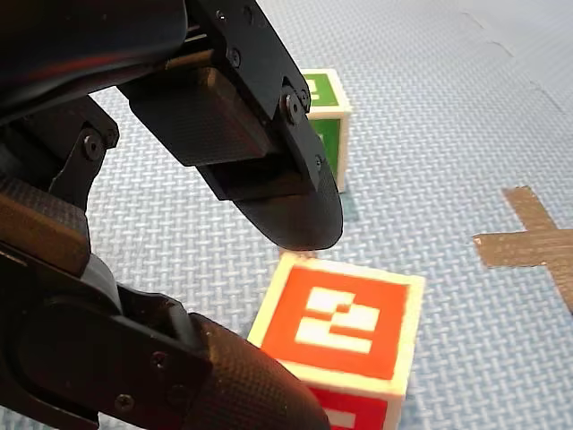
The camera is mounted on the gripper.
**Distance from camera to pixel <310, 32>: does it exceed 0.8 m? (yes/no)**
No

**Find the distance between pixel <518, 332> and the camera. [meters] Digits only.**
0.157

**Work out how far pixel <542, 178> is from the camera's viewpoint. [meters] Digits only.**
0.212

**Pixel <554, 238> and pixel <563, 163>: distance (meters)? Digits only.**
0.055

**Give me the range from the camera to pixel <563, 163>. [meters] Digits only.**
0.219

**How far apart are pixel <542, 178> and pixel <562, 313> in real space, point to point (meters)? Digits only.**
0.074

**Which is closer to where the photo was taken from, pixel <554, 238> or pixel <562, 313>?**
pixel <562, 313>

